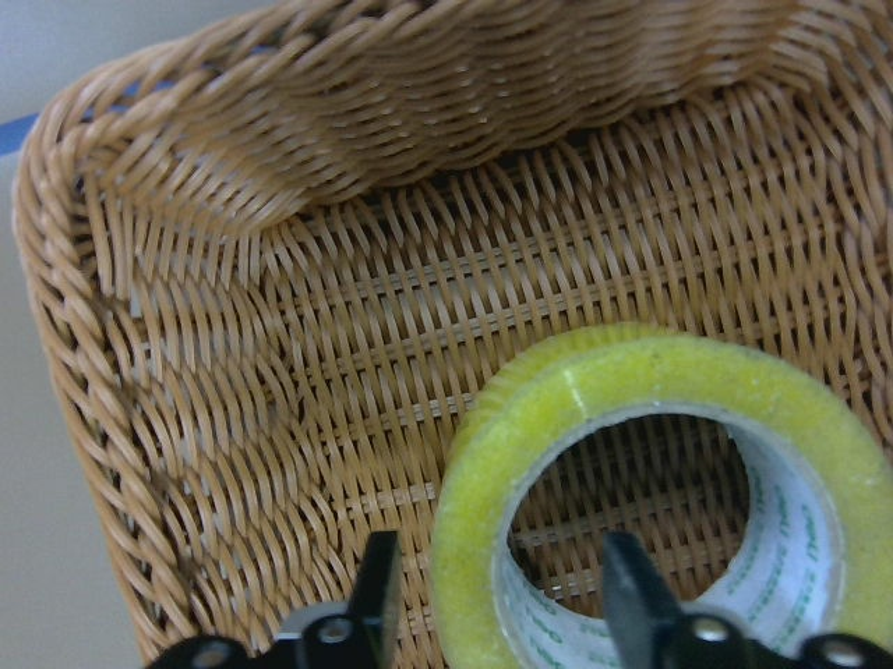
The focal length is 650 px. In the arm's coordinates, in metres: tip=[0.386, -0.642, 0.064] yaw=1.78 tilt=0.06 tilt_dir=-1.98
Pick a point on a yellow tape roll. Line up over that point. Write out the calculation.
Yellow tape roll: pixel (811, 570)
Where the gripper would land: (499, 552)
Gap right in the image ~ 0.089 m
Gap up in the image ~ -0.012 m
Image right, in the arm's axes = (cos(yaw), sin(yaw)) = (cos(1.78), sin(1.78)) = (-0.208, 0.978)
Image up, in the arm's axes = (-sin(yaw), cos(yaw)) = (-0.978, -0.208)
Move = gap right * image right + gap up * image up = 0.089 * (-0.208, 0.978) + (-0.012) * (-0.978, -0.208) = (-0.007, 0.090) m
Goal = tip + move = (0.386, -0.642) + (-0.007, 0.090) = (0.379, -0.552) m
Distance to move = sqrt((-0.007)**2 + 0.090**2) = 0.090 m
Lined up to begin with (within 0.02 m)? 0.090 >= 0.02, so no
